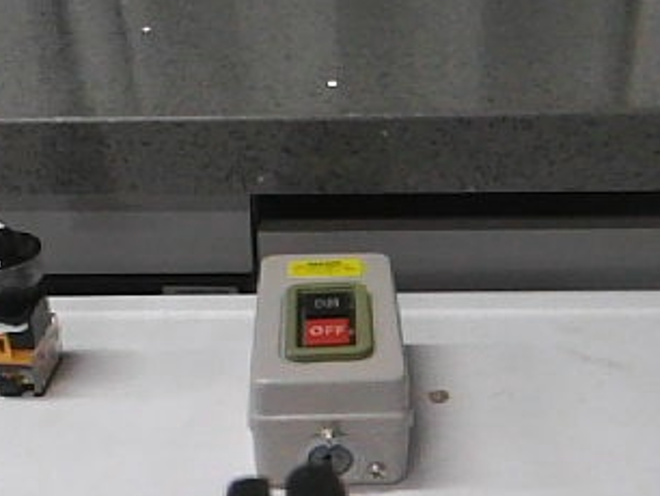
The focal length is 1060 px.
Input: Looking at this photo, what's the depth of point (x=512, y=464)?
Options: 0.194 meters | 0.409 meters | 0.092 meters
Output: 0.409 meters
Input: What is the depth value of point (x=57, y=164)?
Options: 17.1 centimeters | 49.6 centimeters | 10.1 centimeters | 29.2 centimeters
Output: 49.6 centimeters
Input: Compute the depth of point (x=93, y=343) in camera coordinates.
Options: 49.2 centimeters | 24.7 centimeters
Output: 49.2 centimeters
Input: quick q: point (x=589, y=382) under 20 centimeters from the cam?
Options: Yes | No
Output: No
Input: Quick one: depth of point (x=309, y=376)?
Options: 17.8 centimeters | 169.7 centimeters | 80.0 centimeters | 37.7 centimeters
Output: 37.7 centimeters
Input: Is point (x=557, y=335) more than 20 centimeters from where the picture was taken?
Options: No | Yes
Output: Yes
